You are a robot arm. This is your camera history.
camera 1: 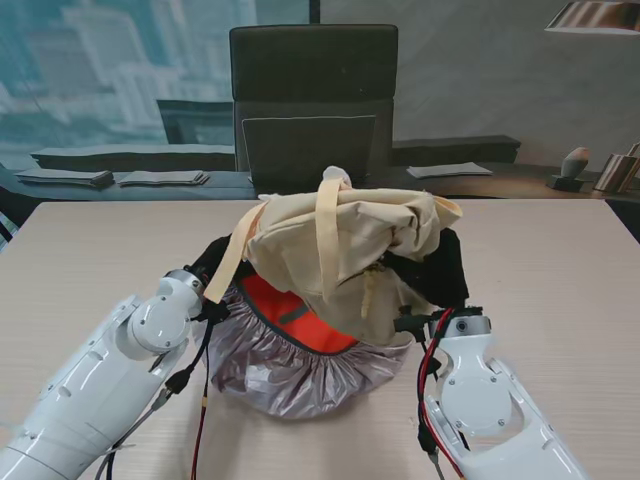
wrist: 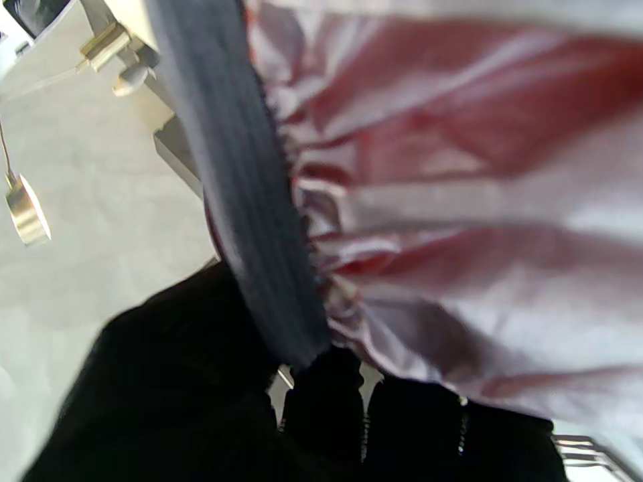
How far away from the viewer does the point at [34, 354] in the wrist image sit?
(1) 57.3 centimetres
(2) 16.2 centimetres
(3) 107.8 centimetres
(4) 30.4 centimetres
1

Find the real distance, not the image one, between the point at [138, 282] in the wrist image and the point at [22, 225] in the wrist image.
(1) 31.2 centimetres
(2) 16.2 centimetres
1

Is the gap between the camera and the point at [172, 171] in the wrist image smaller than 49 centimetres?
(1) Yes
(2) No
2

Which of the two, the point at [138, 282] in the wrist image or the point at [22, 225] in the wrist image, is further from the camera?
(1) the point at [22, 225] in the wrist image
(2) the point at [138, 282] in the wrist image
1

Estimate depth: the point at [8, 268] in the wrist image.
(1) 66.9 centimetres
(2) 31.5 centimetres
1

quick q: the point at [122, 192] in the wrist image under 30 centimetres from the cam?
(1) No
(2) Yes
1

